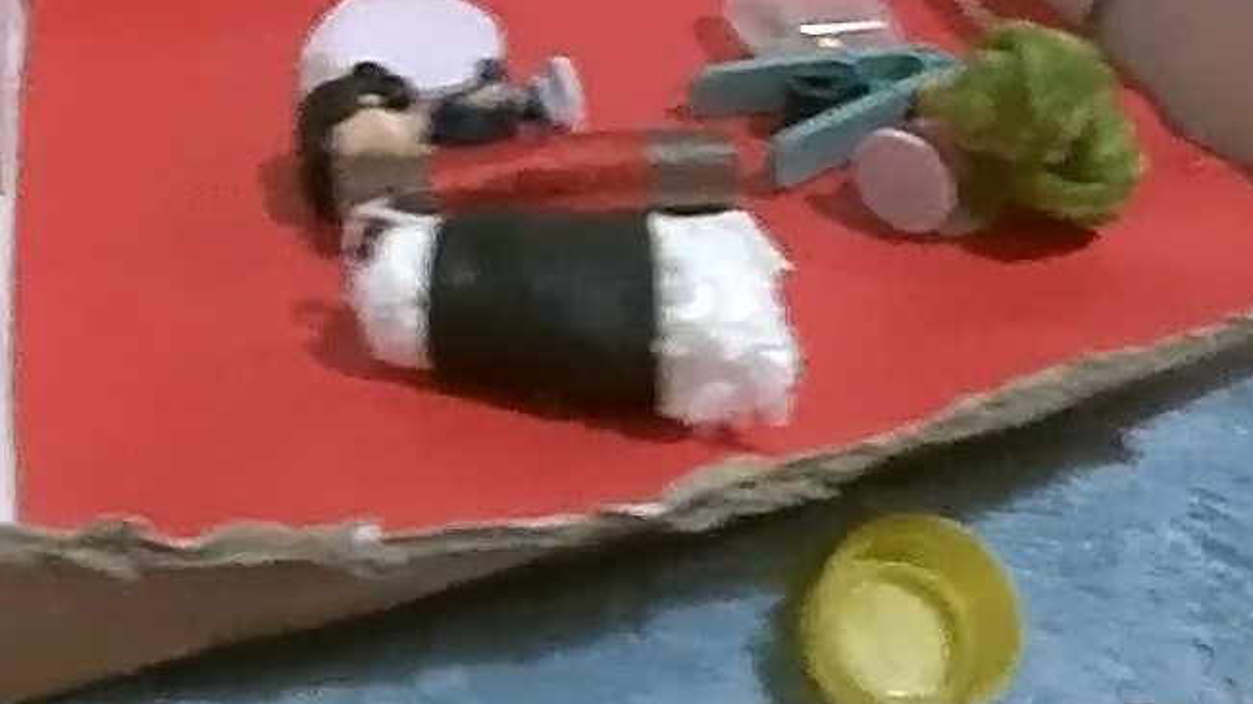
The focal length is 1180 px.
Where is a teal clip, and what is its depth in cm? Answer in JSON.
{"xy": [815, 93], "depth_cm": 23.2}
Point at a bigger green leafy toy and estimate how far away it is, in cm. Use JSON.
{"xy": [1036, 122], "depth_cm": 20.2}
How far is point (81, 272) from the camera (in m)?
0.183
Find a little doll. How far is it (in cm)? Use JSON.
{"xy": [372, 131], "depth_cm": 19.4}
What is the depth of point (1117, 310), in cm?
21.8
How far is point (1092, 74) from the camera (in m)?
0.203
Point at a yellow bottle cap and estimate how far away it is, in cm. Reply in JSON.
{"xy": [911, 626], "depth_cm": 16.2}
